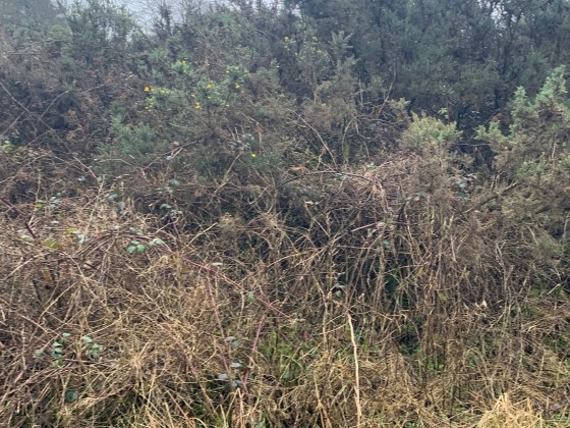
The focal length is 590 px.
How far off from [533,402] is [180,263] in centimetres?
280

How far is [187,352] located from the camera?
394 centimetres

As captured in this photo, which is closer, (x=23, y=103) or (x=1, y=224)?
(x=1, y=224)

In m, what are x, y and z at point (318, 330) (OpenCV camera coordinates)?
(0.26, 0.88, 4.47)

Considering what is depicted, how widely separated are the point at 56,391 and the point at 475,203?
3.64 meters

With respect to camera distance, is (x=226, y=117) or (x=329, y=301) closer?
(x=329, y=301)

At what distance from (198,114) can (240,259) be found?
206 centimetres

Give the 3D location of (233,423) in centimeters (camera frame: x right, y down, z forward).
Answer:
(-30, 127, 367)

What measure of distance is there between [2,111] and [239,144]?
3.99m

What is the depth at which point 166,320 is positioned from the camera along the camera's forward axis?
4.31 meters

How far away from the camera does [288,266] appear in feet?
16.8

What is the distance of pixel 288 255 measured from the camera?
5.16 meters

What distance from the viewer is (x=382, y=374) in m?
3.96

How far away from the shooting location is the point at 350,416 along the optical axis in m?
3.65

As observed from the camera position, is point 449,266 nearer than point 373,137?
Yes

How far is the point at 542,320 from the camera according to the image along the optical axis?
4.49 m

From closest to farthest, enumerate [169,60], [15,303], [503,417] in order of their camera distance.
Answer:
1. [503,417]
2. [15,303]
3. [169,60]

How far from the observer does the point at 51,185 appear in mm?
6791

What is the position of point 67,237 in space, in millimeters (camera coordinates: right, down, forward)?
(-1632, 181, 4768)

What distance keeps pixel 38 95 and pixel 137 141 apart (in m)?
2.51

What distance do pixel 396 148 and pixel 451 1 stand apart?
317 cm

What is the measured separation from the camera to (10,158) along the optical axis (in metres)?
7.28

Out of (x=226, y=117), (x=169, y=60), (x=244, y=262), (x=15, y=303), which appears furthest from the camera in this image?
(x=169, y=60)
